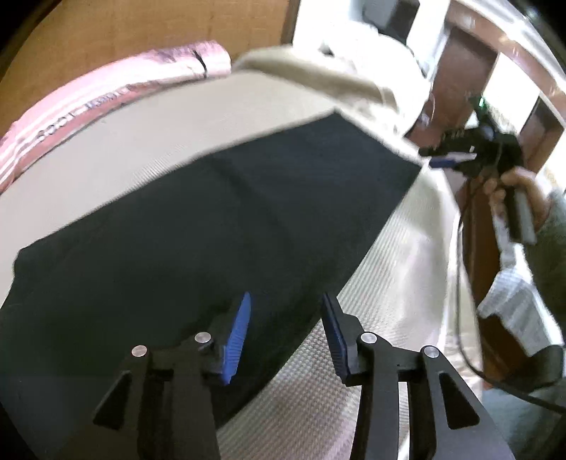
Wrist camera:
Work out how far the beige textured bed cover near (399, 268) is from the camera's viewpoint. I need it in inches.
Approximately 7.1 inches
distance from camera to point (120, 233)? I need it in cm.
Approximately 15.1 centimetres
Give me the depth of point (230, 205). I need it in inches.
Approximately 7.5 inches
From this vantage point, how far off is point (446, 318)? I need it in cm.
Approximately 16.1 centimetres
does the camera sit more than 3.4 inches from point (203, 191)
Yes
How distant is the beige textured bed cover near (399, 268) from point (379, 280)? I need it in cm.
Approximately 3.0 centimetres
